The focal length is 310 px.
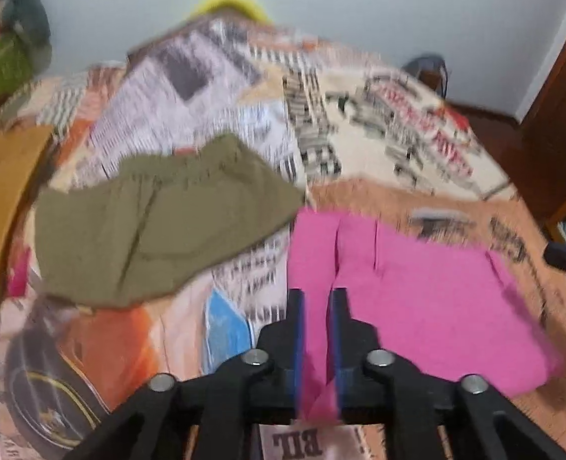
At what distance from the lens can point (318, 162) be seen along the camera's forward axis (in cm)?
35.5

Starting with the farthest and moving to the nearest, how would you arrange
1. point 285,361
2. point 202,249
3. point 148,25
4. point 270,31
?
point 148,25
point 270,31
point 202,249
point 285,361

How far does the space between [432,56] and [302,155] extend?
1.434 m

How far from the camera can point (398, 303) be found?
0.686 ft

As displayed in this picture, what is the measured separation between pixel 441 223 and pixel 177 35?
0.605 meters

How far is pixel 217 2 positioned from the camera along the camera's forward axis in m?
1.022

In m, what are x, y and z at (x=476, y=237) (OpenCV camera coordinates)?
(0.242, 0.011, 0.330)

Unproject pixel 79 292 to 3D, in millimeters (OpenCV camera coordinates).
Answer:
(-211, 65, 260)

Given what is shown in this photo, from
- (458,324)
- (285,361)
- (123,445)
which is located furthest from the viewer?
(458,324)

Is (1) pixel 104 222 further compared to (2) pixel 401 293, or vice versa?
(1) pixel 104 222

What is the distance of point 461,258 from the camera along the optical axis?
0.261m

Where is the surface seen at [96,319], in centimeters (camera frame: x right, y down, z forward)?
(-18.9, 9.0, 25.6)

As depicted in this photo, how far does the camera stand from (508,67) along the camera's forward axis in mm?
1423

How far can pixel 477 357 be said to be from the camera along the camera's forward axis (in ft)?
0.614

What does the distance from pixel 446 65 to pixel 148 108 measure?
1.721 m

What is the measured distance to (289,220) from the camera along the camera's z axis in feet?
1.042

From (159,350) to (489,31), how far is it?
6.806ft

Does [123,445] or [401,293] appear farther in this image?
[401,293]

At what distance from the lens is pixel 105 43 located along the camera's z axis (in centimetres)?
104.5

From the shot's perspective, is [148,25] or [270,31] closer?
[270,31]

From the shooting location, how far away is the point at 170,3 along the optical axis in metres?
0.989

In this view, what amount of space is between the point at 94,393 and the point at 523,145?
2.547 meters

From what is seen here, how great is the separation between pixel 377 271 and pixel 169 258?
21.6cm
